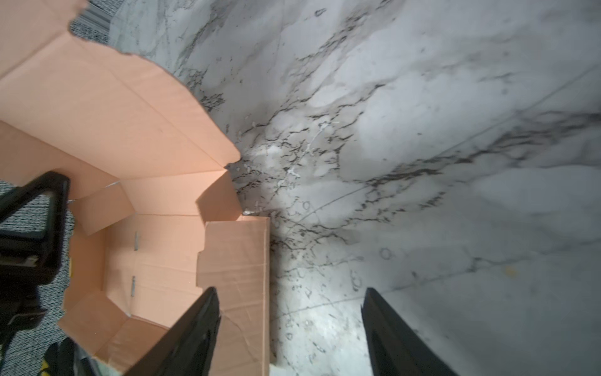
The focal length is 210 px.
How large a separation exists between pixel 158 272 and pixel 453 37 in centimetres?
28.1

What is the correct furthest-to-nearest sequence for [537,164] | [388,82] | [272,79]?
[272,79] → [388,82] → [537,164]

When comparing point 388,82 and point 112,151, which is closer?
point 388,82

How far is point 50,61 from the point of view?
0.091m

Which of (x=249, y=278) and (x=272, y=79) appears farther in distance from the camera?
(x=272, y=79)

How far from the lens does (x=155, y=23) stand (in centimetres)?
37.0

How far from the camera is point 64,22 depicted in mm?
77

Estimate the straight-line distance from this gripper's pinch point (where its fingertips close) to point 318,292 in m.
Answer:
0.042

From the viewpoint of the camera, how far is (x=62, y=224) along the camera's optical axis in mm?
178

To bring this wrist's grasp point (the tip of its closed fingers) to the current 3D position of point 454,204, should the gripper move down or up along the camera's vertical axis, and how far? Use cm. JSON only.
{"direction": "up", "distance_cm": 4.1}

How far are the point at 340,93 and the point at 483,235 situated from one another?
10.2cm

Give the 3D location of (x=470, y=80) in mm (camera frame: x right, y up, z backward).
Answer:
(82, 44, -97)

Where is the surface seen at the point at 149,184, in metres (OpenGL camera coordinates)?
(-0.137, -0.002, -0.202)

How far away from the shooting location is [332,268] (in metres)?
0.128

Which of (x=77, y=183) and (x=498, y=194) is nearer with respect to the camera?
(x=498, y=194)

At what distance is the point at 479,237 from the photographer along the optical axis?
90mm

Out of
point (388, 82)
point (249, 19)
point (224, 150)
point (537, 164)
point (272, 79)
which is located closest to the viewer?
point (537, 164)

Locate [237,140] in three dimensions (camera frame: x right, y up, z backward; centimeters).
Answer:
(-5.2, 3.6, -19.6)

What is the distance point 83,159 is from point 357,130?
0.224 meters

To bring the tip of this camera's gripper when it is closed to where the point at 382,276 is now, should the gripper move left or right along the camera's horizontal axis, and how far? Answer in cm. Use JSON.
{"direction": "right", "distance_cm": 4.7}

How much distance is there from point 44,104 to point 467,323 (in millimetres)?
237

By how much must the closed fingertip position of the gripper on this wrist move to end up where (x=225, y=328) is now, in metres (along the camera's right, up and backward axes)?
(-0.038, -0.026, -0.023)

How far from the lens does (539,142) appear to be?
0.270 ft

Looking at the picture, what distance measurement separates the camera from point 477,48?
97mm

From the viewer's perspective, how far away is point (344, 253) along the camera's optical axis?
125mm

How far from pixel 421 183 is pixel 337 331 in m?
0.091

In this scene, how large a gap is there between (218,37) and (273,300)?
0.824ft
